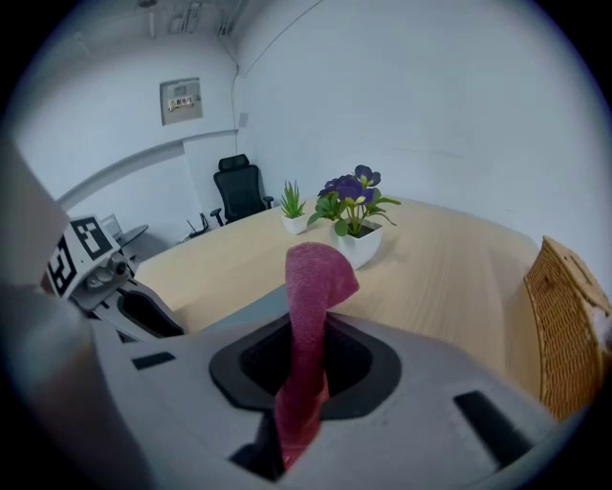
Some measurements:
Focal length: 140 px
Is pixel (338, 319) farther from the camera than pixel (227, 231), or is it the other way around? pixel (227, 231)
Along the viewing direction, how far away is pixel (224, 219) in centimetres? 167.0
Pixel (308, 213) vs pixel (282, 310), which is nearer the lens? pixel (282, 310)
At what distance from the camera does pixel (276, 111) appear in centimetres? 101.5
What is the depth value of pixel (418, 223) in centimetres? 36.3
